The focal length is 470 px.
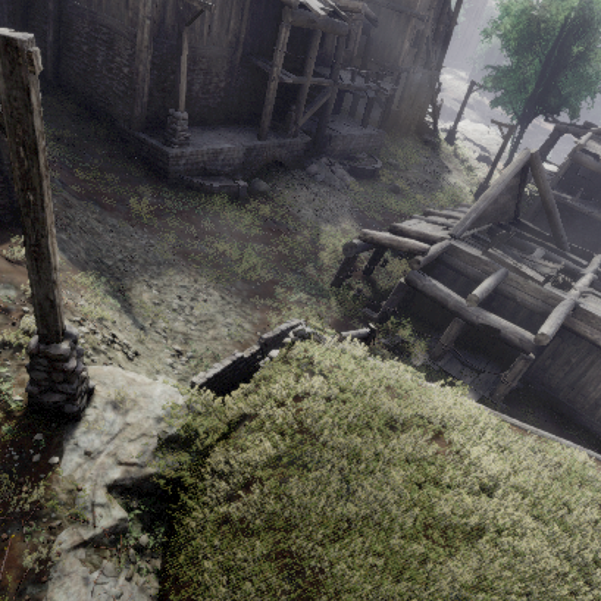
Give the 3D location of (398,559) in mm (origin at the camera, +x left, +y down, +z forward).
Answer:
(-1265, 3316, 5607)

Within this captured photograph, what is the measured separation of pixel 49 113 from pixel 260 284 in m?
10.7

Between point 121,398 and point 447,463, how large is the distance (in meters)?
5.40

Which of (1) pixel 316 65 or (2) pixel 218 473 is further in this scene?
(1) pixel 316 65

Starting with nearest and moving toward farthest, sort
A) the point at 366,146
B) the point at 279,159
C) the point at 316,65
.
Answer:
the point at 279,159, the point at 316,65, the point at 366,146

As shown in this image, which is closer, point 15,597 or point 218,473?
point 15,597

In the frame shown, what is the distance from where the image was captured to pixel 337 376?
27.3 feet

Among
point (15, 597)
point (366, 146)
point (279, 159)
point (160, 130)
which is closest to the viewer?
point (15, 597)

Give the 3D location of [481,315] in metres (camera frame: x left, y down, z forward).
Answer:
(-5.61, 0.54, 14.67)

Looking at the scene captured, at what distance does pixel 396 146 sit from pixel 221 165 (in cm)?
1687

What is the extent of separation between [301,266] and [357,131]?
13.6m

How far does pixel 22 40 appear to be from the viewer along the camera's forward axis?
4.66 m

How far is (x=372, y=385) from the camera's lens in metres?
8.34

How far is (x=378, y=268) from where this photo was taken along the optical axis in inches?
818

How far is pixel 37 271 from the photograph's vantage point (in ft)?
19.3

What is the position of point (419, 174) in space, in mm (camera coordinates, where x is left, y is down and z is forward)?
(-7645, -7838, 31697)

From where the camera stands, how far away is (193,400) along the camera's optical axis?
7.91 meters

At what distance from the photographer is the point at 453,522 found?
6.35m

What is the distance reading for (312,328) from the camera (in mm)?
9952

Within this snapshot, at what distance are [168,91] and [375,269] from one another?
10904 millimetres

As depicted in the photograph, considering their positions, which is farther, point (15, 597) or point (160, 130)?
point (160, 130)

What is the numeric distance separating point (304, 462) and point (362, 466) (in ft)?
2.78

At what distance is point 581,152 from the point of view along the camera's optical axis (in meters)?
28.5
